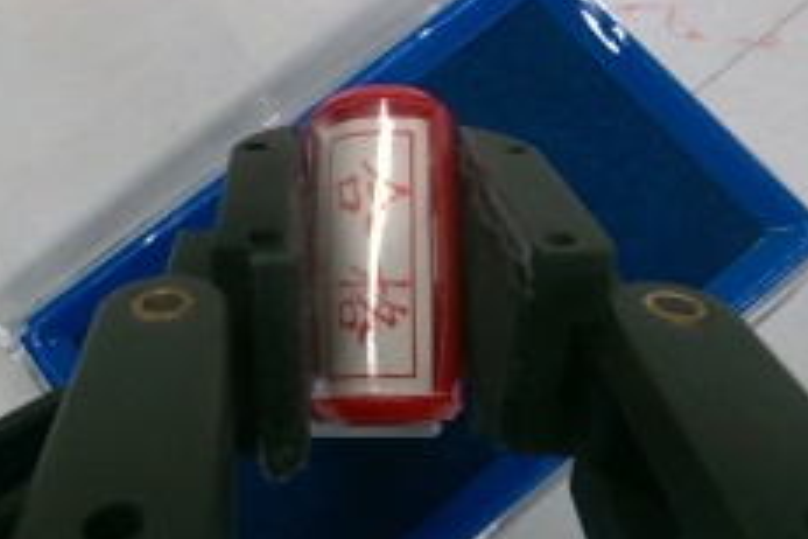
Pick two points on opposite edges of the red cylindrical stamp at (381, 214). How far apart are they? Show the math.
Physical size ≈ 4.6 cm
Edges: (380, 88), (385, 424)
Size in the image = √((385 − 380)² + (424 − 88)²) = 336 px
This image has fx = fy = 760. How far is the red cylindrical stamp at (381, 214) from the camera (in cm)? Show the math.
Depth = focal length × physical size / size in the image = 760 × 4.6 / 336 = 10.4 cm
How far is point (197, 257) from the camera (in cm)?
9.5
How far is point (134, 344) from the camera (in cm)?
7.3
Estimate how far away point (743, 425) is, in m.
0.06
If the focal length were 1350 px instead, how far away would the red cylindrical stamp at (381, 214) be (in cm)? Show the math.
Depth = focal length × physical size / size in the image = 1350 × 4.6 / 336 = 18.5 cm
